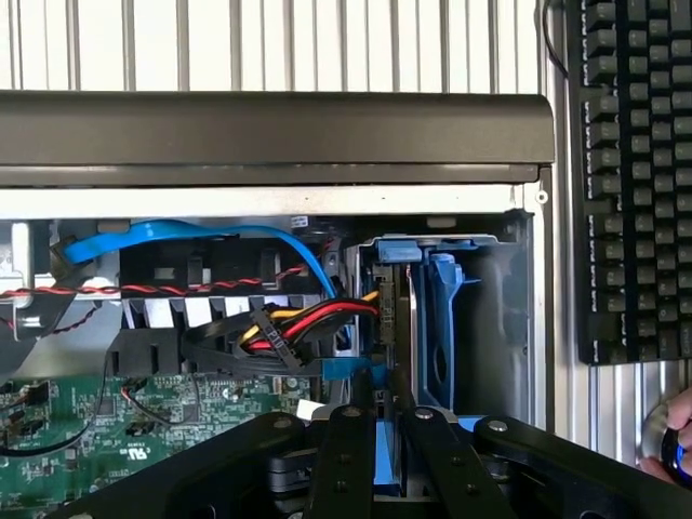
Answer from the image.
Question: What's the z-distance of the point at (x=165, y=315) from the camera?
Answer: about 23 centimetres

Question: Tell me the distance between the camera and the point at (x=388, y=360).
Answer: about 18 centimetres

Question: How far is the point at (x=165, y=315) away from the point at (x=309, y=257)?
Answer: about 8 centimetres

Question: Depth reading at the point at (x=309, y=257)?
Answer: about 21 centimetres

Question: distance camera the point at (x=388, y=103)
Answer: about 16 centimetres

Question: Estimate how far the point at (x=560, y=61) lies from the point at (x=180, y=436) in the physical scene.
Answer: about 41 centimetres

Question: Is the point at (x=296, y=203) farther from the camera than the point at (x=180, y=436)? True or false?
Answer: false

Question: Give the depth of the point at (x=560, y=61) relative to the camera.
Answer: about 34 centimetres

